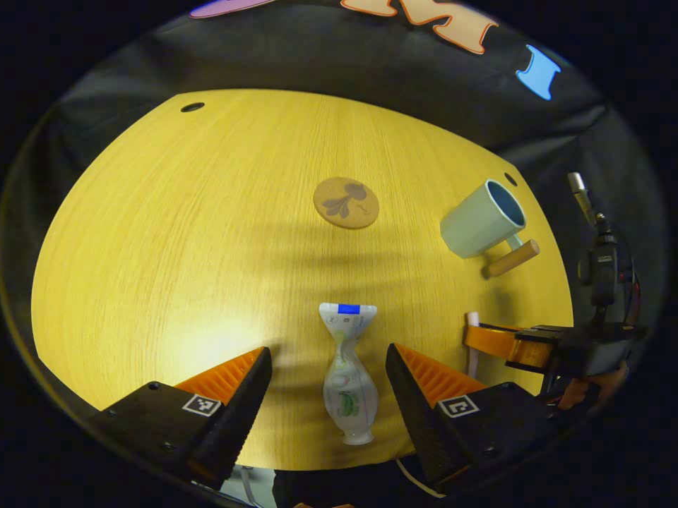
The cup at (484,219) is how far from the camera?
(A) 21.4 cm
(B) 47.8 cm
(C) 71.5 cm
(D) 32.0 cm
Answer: A
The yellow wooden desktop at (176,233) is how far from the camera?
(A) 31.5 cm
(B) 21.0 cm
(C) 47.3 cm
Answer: B
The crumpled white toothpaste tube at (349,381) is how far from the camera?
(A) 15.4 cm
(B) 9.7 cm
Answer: A
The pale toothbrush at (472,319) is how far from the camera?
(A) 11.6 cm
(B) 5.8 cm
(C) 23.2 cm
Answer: C
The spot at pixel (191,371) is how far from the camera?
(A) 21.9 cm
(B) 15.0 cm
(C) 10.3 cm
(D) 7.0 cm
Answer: B
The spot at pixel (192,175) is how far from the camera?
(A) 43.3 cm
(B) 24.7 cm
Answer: B
